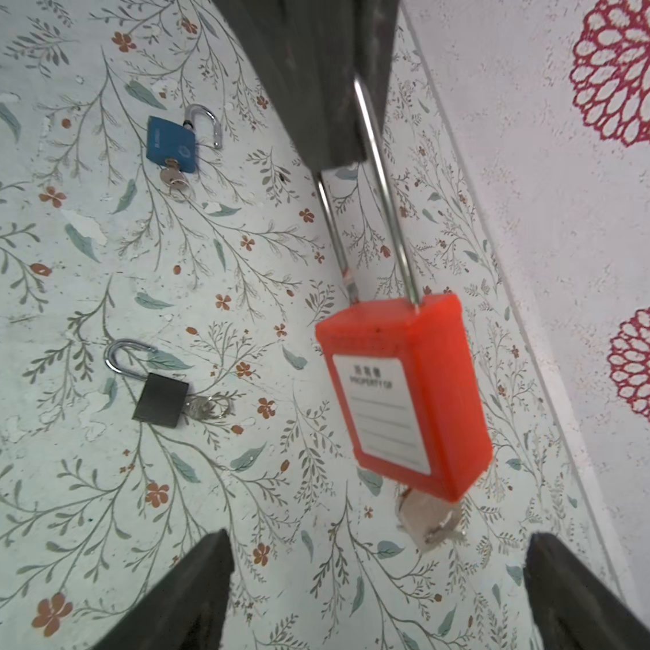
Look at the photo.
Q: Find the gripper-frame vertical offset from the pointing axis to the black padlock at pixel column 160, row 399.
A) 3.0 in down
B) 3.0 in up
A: A
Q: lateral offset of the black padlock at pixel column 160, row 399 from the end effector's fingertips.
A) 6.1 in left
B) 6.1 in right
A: A
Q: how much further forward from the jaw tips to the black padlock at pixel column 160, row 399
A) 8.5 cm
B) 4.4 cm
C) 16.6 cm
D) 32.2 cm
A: C
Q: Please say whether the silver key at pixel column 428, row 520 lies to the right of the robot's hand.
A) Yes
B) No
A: A
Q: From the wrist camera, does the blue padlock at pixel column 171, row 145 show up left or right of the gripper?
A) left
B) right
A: A
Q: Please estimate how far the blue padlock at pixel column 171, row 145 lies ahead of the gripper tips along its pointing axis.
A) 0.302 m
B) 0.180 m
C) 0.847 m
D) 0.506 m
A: A
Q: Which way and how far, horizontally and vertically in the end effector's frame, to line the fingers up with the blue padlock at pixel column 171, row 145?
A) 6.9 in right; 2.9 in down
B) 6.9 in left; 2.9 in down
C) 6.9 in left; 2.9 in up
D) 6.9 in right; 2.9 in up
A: C
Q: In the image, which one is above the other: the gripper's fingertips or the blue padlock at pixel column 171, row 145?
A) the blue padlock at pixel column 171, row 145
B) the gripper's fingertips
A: A
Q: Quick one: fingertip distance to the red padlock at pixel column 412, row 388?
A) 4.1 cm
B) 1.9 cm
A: A
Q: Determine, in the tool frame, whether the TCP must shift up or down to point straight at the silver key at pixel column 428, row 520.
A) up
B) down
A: B
